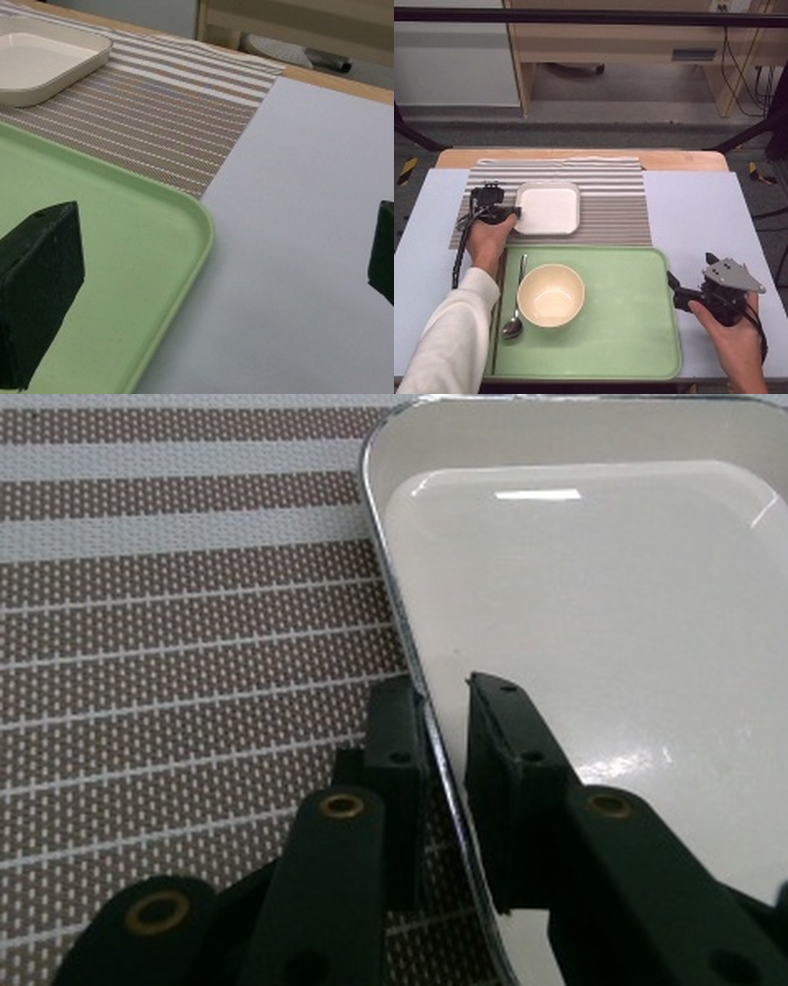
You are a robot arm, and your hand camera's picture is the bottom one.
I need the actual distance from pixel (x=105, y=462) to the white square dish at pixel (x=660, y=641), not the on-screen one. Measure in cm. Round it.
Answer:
14cm
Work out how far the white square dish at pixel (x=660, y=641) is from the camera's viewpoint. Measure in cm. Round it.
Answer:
14cm
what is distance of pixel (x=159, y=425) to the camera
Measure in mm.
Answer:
135mm
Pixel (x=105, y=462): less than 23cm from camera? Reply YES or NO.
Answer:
YES
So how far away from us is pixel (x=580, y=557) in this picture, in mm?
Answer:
145mm
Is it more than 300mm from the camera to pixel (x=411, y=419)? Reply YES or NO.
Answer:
NO
